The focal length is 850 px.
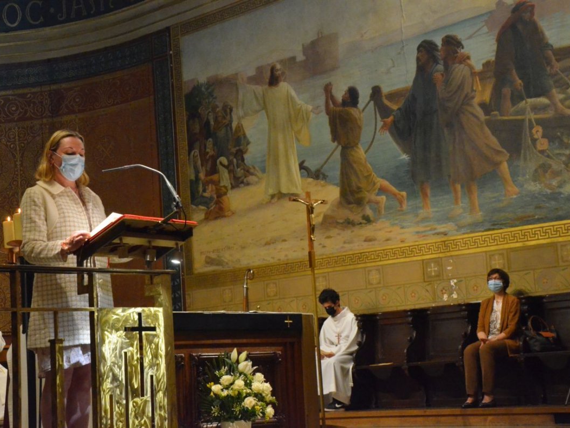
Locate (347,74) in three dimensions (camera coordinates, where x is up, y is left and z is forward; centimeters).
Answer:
(162, -72, 993)

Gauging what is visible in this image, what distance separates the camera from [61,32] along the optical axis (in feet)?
40.2

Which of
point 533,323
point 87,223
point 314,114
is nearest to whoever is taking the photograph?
point 87,223

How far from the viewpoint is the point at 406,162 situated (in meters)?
9.38

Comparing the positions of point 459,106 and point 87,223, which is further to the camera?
point 459,106

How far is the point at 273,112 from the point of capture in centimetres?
1062

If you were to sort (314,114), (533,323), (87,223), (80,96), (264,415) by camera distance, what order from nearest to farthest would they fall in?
(87,223)
(264,415)
(533,323)
(314,114)
(80,96)

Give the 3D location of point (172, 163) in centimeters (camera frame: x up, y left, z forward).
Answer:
(68, 151, 1144)

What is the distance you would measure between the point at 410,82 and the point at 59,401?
678 centimetres

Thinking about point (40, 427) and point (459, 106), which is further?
point (459, 106)

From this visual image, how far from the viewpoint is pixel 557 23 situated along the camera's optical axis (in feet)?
27.4

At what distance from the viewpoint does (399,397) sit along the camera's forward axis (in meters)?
8.78

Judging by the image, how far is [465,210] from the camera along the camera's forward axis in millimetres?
8867

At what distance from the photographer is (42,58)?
40.6 feet

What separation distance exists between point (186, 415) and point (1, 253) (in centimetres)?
763

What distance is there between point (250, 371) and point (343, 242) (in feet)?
15.6

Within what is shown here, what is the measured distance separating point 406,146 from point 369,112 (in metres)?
0.65

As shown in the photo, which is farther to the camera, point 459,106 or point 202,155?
point 202,155

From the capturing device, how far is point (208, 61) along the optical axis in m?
11.3

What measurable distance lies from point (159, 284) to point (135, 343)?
285 mm

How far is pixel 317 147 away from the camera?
10.1 meters

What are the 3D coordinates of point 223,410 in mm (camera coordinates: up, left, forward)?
(-1146, 356, 4994)

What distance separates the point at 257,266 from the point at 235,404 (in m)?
5.62
